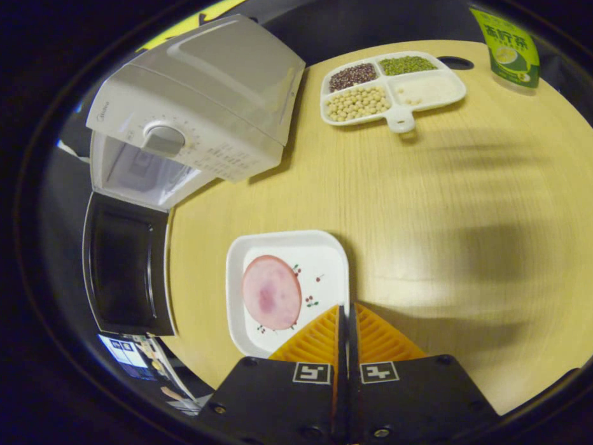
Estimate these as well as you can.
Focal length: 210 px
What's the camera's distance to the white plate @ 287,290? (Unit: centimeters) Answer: 17.7 cm
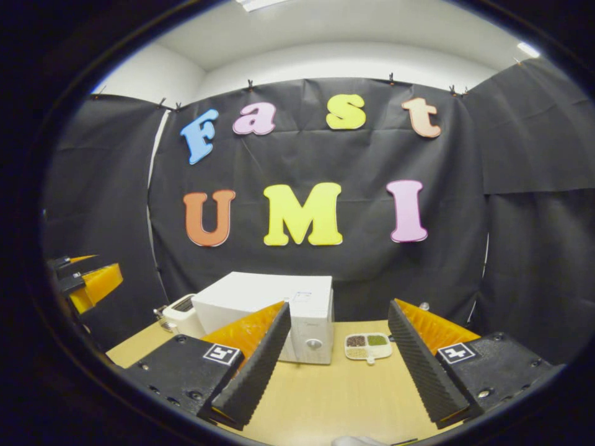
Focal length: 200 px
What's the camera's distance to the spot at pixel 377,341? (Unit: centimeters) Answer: 54.0 cm
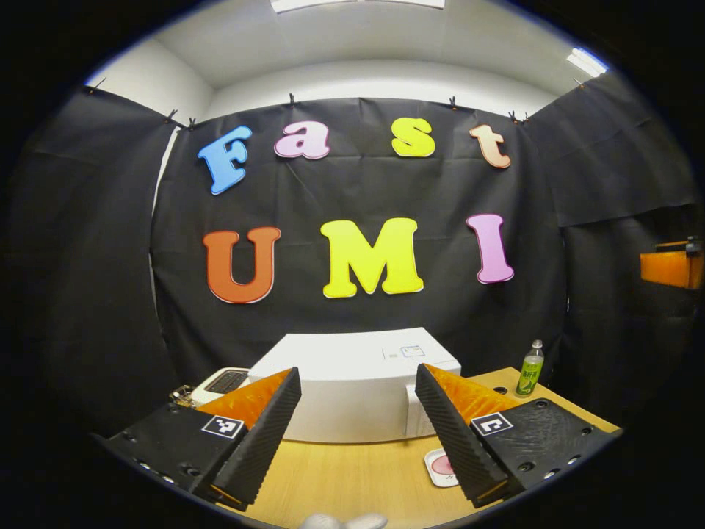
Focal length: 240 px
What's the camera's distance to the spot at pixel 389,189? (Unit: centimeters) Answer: 79.3 cm
